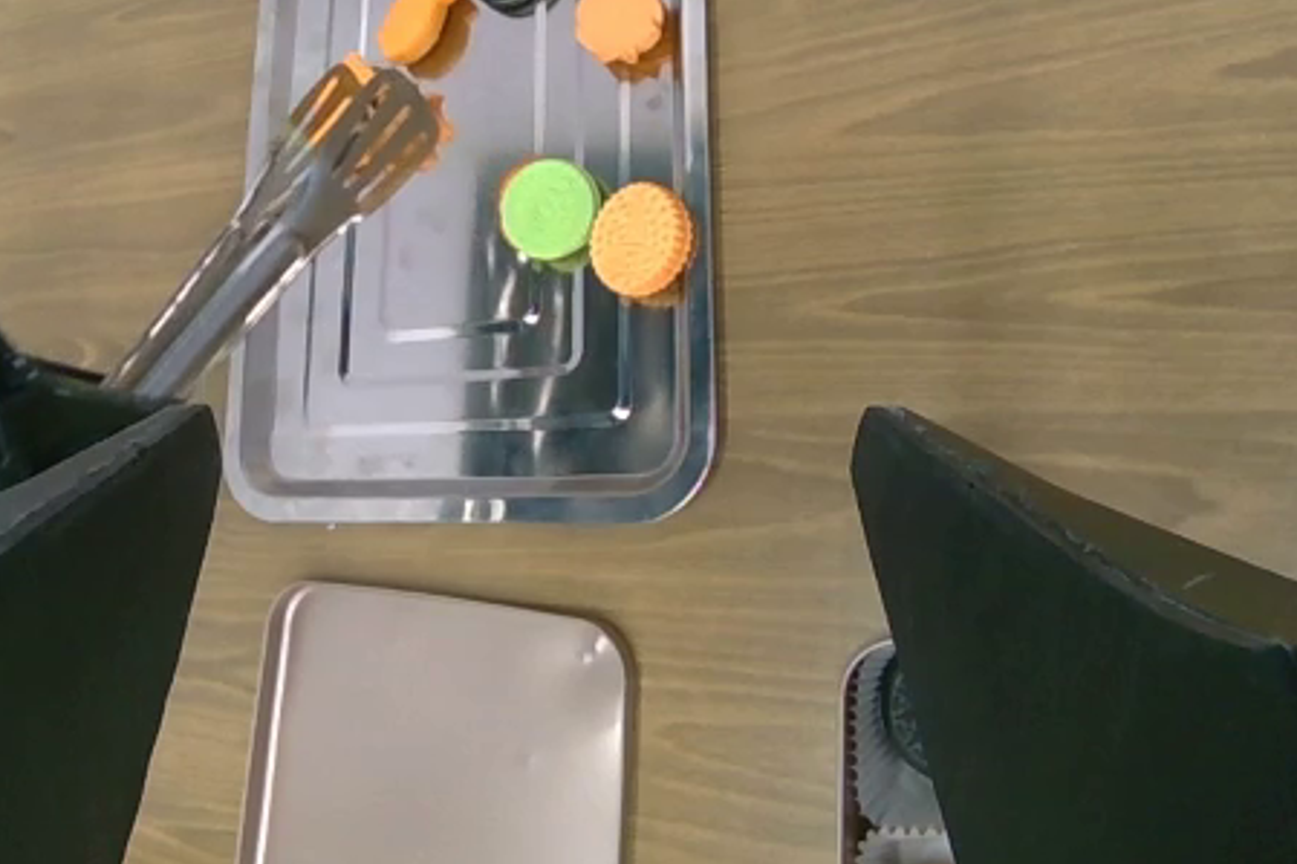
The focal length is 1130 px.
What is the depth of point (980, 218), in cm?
43.0
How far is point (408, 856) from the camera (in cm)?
49.0
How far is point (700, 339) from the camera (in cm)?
46.6
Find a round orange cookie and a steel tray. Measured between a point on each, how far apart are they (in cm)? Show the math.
Round orange cookie: at (642, 247), depth: about 47.4 cm
Steel tray: at (437, 382), depth: about 53.5 cm
Offset in the image plane: about 11.0 cm
Depth offset = 53.5 - 47.4 = 6.1 cm
Straight-line distance = sqrt(offset in the image plane^2 + depth offset^2) = sqrt(11.0^2 + 6.1^2) = 12.6 cm
